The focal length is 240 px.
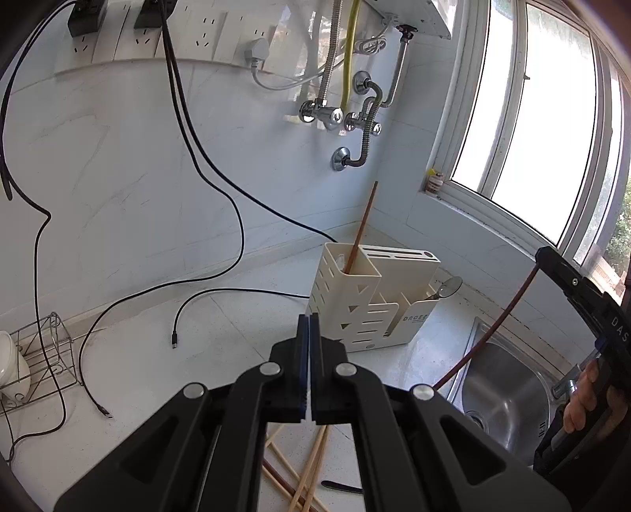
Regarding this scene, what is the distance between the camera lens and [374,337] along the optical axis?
1.251 feet

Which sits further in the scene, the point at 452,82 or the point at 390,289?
the point at 452,82

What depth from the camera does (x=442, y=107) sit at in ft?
1.665

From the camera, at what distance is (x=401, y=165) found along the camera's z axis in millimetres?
661

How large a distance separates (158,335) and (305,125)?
1.537ft

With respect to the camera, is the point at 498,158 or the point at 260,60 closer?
the point at 260,60

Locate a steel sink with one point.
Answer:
[509, 390]

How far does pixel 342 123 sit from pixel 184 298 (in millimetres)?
505

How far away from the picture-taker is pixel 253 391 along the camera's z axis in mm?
69

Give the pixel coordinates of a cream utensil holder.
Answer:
(371, 303)

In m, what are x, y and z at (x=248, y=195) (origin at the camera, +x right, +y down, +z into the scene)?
(-0.113, -0.124, 0.410)

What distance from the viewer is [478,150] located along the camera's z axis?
558 millimetres

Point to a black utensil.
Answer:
[341, 488]

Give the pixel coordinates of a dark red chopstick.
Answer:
[493,327]

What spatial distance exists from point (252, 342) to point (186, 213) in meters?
0.236

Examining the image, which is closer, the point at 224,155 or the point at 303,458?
the point at 303,458

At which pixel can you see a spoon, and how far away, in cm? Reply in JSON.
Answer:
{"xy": [450, 286], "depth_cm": 36.4}

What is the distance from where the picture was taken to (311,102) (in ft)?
1.262

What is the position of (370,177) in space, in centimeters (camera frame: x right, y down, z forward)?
(18.5, -27.5, 71.1)

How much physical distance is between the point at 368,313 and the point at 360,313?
13 millimetres

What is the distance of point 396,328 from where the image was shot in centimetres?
38.2

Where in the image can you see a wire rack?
[58, 372]

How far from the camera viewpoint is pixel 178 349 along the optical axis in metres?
0.320
